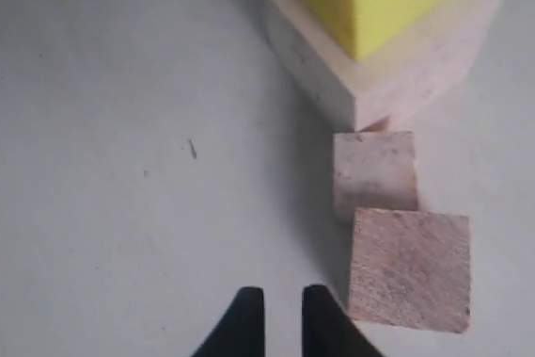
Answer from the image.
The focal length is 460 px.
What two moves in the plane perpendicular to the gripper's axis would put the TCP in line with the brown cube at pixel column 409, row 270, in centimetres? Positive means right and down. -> (+5.5, +2.6)
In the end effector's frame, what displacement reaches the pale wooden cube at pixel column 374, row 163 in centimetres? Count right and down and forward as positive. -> (+4.6, -0.9, +11.0)
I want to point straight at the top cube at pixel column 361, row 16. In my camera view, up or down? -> up
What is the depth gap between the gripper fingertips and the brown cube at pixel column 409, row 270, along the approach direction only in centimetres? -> 7.1
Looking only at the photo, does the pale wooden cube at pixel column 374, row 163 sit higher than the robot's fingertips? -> yes
